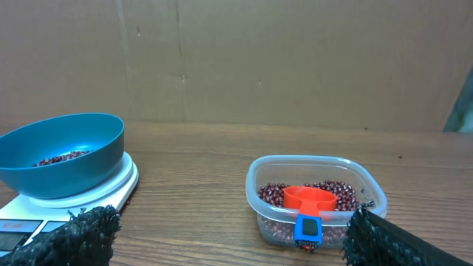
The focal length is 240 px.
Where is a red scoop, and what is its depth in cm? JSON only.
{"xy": [309, 203], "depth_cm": 26.4}
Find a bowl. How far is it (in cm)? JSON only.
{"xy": [60, 135], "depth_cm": 40.2}
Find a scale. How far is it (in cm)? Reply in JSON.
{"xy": [32, 216], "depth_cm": 30.9}
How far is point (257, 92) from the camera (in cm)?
60.0
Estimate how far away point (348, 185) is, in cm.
33.3
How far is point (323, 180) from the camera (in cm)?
35.0
